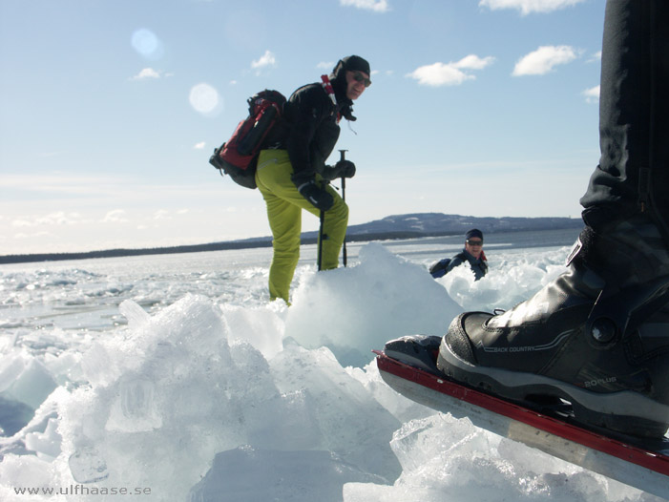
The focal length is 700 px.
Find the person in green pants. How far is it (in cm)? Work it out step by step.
Position in the image: (308, 170)
Edges: (278, 298), (341, 59)
Size in pixels = sqrt((341 - 278)^2 + (298 - 59)^2) = 247 px
True size ≈ 135.5 cm
Depth = focal length * true size / size in pixels = 700 * 135.5 / 247 = 384.0 cm
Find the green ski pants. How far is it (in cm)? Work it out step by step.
Position in the image: (291, 220)
Edges: (278, 150), (287, 301)
Size in pixels = sqrt((287 - 278)^2 + (301 - 150)^2) = 151 px
True size ≈ 86.3 cm
Depth = focal length * true size / size in pixels = 700 * 86.3 / 151 = 400.1 cm
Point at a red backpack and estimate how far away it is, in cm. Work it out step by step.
Position in the image: (249, 138)
Edges: (229, 176), (275, 91)
Size in pixels = sqrt((275 - 229)^2 + (176 - 91)^2) = 97 px
True size ≈ 52.1 cm
Depth = focal length * true size / size in pixels = 700 * 52.1 / 97 = 376.0 cm
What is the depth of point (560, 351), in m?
1.614
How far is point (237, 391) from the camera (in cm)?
173.5
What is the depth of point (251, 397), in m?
1.733
